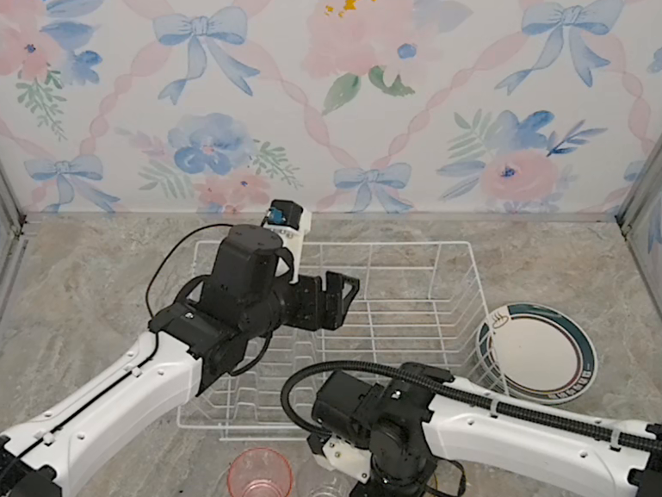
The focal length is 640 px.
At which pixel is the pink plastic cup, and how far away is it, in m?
(259, 478), 0.901 m
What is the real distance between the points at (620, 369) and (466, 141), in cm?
45.7
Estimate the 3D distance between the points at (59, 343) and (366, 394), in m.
0.591
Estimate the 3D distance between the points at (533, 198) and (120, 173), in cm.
78.8
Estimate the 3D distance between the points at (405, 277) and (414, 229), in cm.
12.4
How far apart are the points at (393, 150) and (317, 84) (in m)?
0.196
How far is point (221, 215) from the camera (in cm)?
125.4
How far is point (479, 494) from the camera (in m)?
0.898
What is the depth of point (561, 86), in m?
1.052
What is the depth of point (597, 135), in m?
1.121
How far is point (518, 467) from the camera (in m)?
0.540
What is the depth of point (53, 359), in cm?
103.5
